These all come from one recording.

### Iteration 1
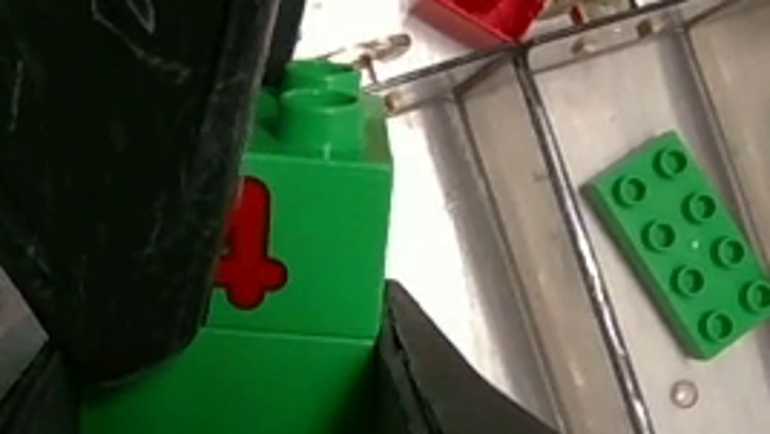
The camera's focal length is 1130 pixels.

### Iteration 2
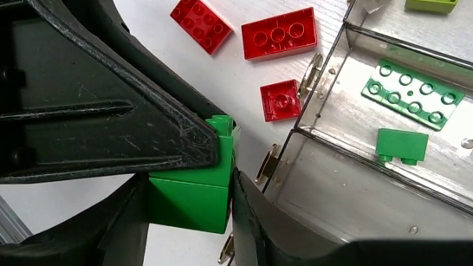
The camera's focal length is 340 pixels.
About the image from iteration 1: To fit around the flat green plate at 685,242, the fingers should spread 1.3 inches.
